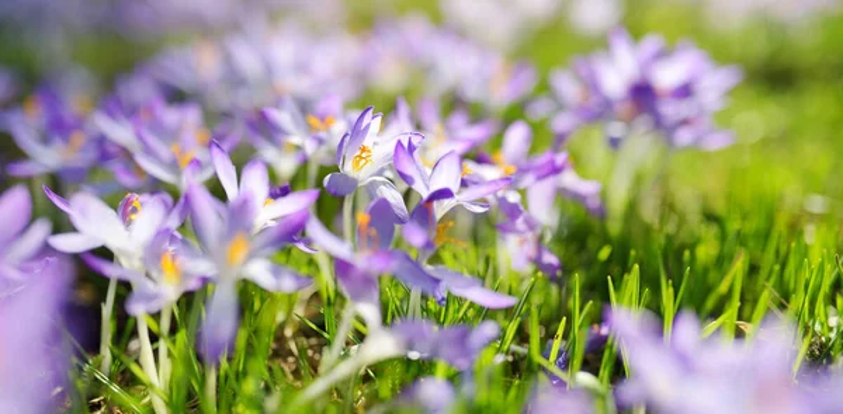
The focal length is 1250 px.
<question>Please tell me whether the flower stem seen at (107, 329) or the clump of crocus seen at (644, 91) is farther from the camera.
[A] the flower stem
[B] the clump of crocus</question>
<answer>B</answer>
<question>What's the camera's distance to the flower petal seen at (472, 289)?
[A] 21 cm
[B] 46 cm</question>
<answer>B</answer>
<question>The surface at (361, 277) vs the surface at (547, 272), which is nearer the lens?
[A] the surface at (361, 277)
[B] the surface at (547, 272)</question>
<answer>A</answer>
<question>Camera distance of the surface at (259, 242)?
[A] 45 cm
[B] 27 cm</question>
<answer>A</answer>
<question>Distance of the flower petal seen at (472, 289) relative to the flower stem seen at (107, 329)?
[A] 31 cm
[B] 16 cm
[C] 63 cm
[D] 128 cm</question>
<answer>B</answer>
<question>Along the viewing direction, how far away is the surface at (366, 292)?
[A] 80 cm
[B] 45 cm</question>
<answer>B</answer>
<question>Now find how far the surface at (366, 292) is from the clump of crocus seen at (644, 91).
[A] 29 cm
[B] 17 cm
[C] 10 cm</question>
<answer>A</answer>
